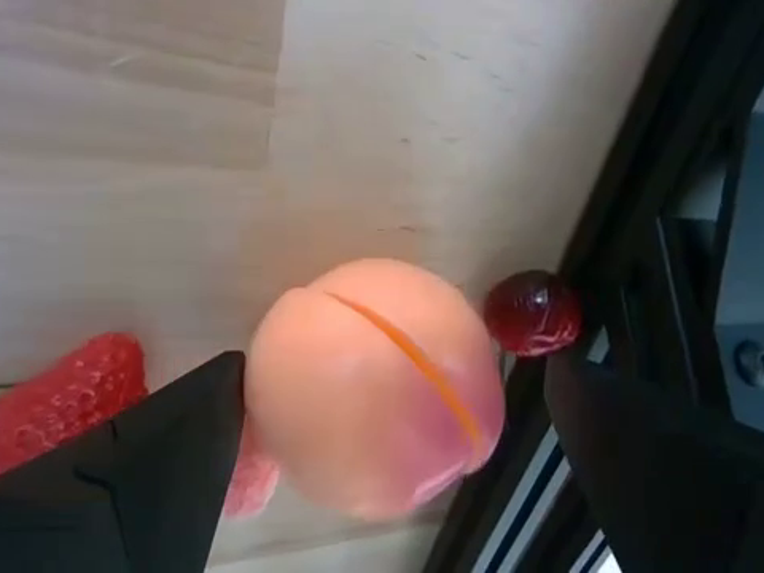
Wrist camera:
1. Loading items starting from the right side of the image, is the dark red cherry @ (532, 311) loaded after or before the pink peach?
before
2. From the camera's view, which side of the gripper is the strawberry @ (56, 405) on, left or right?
left
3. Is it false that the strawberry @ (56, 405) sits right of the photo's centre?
yes
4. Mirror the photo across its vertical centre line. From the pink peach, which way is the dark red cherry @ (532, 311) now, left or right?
left
